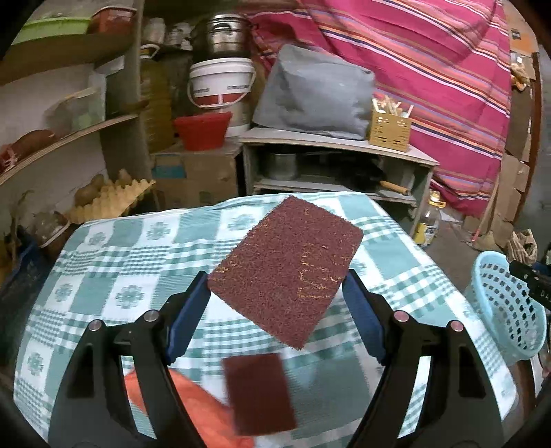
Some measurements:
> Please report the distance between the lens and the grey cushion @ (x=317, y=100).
68.6 centimetres.
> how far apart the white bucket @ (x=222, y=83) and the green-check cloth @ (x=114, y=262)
78.8 centimetres.
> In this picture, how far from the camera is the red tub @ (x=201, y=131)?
66.6 centimetres.
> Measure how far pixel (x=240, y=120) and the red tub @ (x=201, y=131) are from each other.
26.6 centimetres.
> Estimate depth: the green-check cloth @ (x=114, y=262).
27.9 centimetres.
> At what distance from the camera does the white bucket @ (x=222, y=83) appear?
73.7 centimetres.
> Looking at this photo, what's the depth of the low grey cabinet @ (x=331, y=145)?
66.6 centimetres.
